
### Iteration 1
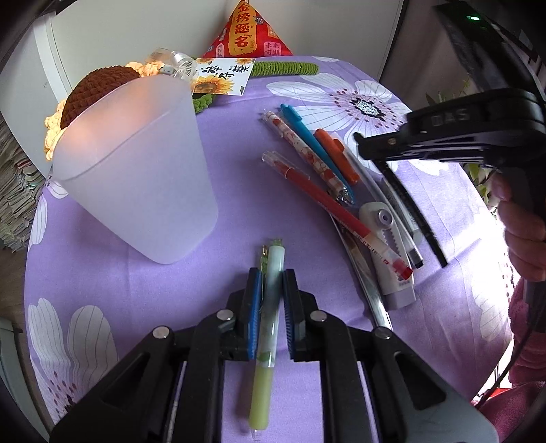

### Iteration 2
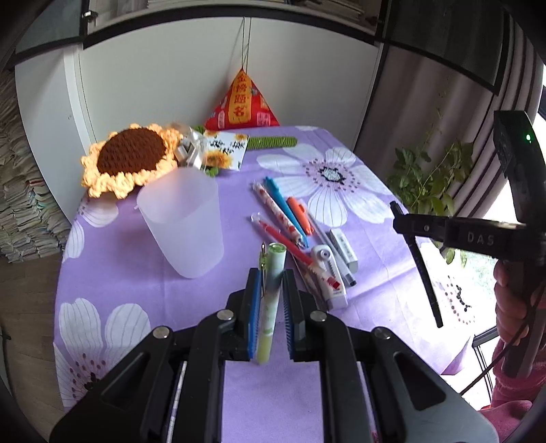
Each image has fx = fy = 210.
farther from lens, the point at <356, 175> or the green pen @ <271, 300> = point at <356, 175>
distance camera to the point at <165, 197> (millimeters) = 174
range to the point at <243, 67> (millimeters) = 471
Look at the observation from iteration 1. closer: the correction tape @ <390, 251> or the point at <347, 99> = correction tape @ <390, 251>
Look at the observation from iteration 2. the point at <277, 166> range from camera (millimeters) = 372
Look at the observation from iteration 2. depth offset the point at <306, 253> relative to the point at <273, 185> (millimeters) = -66
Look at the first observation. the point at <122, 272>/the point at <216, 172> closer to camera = point at <122, 272>
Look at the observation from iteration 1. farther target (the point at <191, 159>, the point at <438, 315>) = point at <438, 315>
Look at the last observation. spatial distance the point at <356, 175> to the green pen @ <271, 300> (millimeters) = 342
